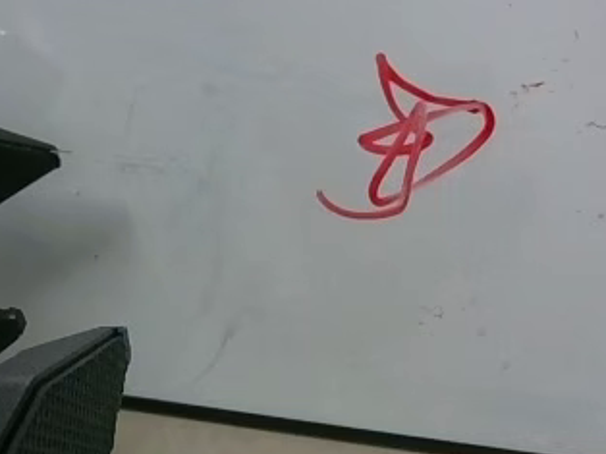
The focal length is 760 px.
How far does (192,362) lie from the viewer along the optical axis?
0.846ft

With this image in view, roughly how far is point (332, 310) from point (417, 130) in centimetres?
6.4

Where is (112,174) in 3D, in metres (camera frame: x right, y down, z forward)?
(-0.062, -0.017, 0.251)

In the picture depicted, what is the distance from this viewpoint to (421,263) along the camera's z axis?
24.4 cm

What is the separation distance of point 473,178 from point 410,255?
0.031 metres

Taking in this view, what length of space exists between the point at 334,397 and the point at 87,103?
0.126 metres

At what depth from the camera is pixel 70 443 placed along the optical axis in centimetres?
8.0

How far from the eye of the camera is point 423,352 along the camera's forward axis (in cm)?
24.8

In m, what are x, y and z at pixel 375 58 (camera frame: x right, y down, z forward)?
(0.022, -0.051, 0.236)

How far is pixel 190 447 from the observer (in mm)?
249

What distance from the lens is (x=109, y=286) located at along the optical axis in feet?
0.842

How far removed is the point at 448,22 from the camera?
0.232 meters

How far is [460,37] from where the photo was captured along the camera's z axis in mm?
232

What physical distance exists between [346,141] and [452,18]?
1.90 inches

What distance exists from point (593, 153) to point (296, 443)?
5.20 inches

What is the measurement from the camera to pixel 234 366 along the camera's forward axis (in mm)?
256

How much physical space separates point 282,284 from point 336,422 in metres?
0.050

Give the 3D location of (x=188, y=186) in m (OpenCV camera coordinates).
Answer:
(-0.037, -0.013, 0.249)
